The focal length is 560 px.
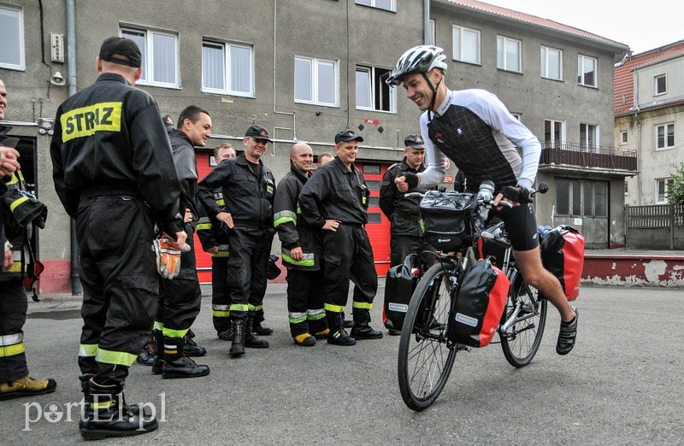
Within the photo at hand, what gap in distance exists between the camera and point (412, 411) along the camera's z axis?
3.25 meters

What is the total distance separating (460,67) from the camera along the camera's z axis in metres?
19.2

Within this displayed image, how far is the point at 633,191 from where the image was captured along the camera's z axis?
1410 inches

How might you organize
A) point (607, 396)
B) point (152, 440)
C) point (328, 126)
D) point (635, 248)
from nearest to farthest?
point (152, 440)
point (607, 396)
point (328, 126)
point (635, 248)

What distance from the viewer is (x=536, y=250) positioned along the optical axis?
12.5 feet

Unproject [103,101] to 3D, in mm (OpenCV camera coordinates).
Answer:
(-1306, -668, 3045)

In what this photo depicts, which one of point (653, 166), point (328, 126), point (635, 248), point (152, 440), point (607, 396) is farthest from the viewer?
point (653, 166)

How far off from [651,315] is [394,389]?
4808mm

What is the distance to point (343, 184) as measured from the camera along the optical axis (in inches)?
229

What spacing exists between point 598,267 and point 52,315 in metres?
10.2

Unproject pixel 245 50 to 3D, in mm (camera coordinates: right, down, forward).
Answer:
(-2457, -4401, 14180)

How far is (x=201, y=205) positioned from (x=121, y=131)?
2911mm

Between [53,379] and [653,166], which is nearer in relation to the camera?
[53,379]

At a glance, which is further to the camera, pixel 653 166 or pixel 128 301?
pixel 653 166

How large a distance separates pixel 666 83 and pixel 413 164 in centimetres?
3484

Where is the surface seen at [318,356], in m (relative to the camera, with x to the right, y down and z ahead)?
(-0.21, 1.18, 4.90)

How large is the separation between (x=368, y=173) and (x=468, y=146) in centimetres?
1191

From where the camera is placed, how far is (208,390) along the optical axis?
383 cm

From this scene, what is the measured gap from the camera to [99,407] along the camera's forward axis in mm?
2939

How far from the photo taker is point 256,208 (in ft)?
18.6

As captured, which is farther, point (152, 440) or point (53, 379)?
point (53, 379)

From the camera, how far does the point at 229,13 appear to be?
1371cm

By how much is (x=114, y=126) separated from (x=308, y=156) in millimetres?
3265
